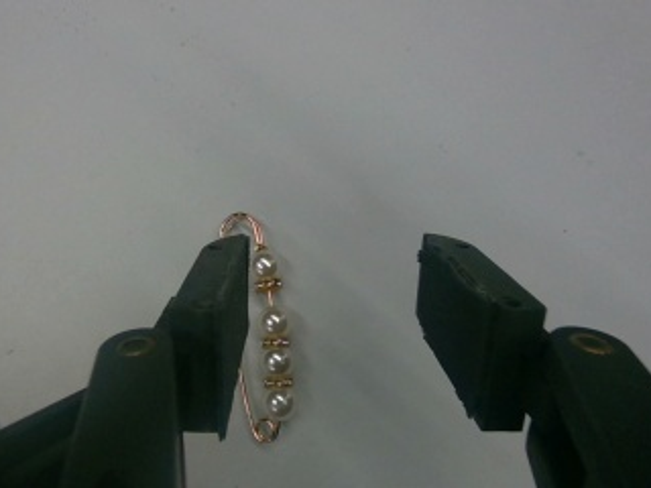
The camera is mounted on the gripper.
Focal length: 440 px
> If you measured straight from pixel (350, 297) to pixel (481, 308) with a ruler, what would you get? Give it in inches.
3.3 in.
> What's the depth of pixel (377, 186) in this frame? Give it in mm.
172 mm.
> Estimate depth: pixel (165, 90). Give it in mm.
169 mm.
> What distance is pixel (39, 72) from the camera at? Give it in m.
0.163 m.
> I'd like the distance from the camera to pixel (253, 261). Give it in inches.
6.0 in.
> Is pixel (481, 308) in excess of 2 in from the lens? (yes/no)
Yes.
